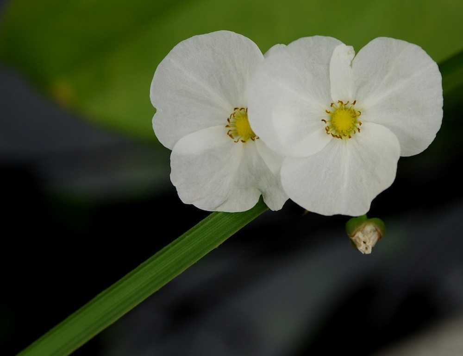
The distance from the camera to the flower bud at [365, 232] is 128 mm.
The picture puts the curved petal at [293, 96] at a depth of 123 mm.
The real-world distance between the flower pair at [293, 119] and the white flower at [344, 117] is approximately 10 mm.
The distance from the camera to the yellow pistil cluster at [342, 120] comes out to 126 mm.
Measured point to point, the flower bud at [365, 232] and the curved petal at [293, 96] are 29 mm apart.
The distance from the camera to the white flower at [344, 117] is 126 mm.
The distance between the lens and the flower pair at [293, 119] is 124 mm.
